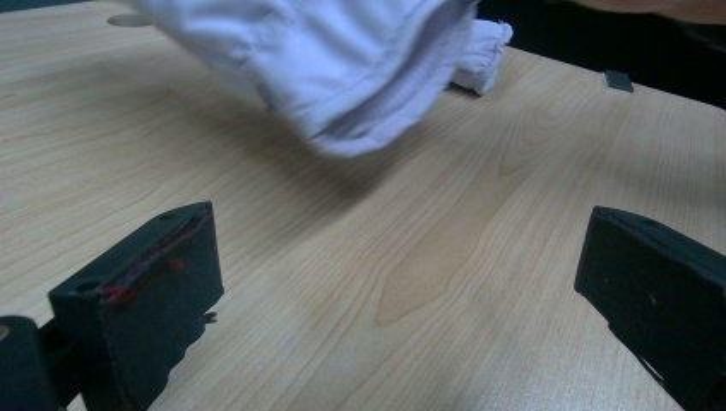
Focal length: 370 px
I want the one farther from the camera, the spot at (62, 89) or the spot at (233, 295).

spot at (62, 89)

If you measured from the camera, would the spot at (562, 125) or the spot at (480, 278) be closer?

spot at (480, 278)

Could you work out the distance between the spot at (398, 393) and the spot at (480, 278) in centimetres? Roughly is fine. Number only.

6

